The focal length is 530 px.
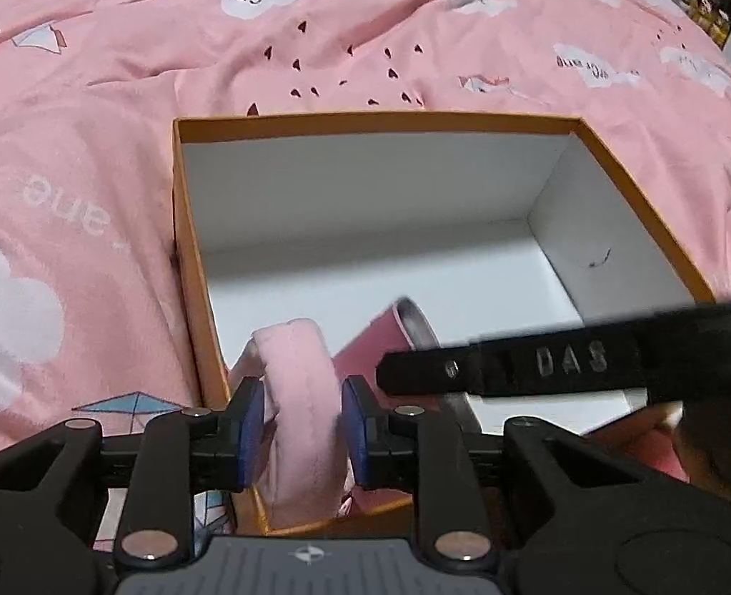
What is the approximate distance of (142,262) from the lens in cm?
26.5

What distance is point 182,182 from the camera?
0.786 feet

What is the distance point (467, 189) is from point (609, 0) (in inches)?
39.97

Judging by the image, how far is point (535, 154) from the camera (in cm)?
38.6

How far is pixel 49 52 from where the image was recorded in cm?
35.7

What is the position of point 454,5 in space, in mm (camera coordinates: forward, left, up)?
(715, -145, 437)

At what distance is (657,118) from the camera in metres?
0.639

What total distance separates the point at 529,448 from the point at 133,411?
0.183 meters

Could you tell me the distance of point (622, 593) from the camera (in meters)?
0.050

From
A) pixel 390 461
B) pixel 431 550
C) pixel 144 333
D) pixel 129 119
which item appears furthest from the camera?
pixel 129 119

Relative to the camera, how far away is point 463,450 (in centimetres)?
9.3

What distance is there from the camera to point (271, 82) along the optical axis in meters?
0.434

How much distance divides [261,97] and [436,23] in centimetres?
34.5

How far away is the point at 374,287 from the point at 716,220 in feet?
1.020

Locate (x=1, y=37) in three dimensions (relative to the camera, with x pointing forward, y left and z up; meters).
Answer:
(0.398, 0.362, 0.260)

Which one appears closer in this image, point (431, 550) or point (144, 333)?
point (431, 550)

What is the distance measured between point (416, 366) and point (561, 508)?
0.384 feet

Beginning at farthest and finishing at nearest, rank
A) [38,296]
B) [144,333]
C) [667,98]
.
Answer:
1. [667,98]
2. [144,333]
3. [38,296]

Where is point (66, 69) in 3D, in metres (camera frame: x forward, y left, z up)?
(0.340, 0.230, 0.177)

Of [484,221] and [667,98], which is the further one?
[667,98]

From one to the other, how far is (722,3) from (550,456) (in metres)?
4.887

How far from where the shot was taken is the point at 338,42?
529 mm
